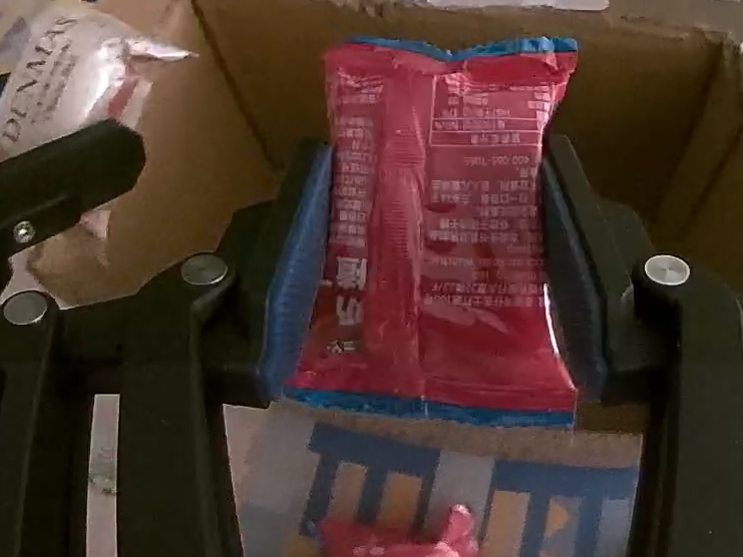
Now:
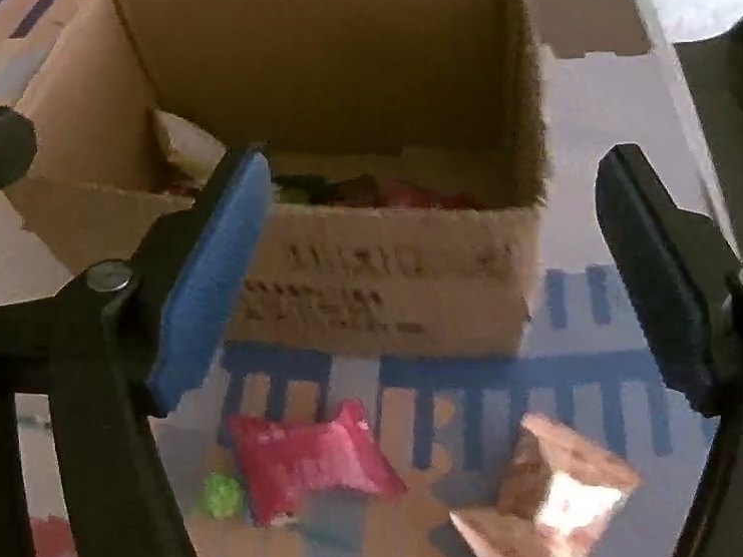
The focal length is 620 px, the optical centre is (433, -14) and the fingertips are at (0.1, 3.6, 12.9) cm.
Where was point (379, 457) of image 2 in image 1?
out of view
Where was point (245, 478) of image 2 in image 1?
out of view
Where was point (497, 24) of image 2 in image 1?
[700, 94]
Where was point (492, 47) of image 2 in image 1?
[682, 119]
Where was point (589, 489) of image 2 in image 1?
out of view
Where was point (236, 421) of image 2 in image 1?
[328, 521]
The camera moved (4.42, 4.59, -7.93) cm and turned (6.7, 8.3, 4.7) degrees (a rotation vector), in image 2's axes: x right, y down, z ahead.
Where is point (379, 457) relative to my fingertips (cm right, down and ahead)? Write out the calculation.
Same point in image 1: out of view, so can't triangulate
Depth ≈ 22.6 cm
Right of the camera ≈ -2.5 cm
Down from the camera ≈ 21.9 cm
Offset = (right, down, depth) − fingertips = (-2.5, 21.9, 22.6) − (0.1, 3.6, 12.9) = (-2.6, 18.3, 9.7) cm
Between the fingers? no
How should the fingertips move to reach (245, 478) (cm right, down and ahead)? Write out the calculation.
Same point in image 1: out of view, so can't triangulate
Depth ≈ 20.8 cm
Right of the camera ≈ -8.7 cm
Down from the camera ≈ 22.6 cm
Offset = (right, down, depth) − fingertips = (-8.7, 22.6, 20.8) − (0.1, 3.6, 12.9) = (-8.8, 19.0, 7.9) cm
Between the fingers? no
